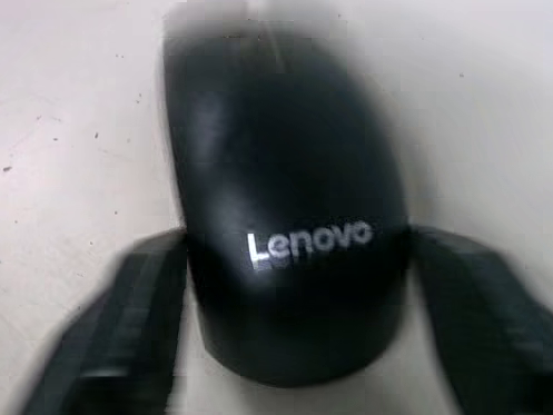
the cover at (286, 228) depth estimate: 0.09 m
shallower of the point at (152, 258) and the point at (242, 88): the point at (152, 258)
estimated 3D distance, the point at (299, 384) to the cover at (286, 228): 0.04 m
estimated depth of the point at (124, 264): 0.08 m
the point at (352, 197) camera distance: 0.09 m
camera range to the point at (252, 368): 0.10 m
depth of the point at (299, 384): 0.10 m
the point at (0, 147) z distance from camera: 0.14 m
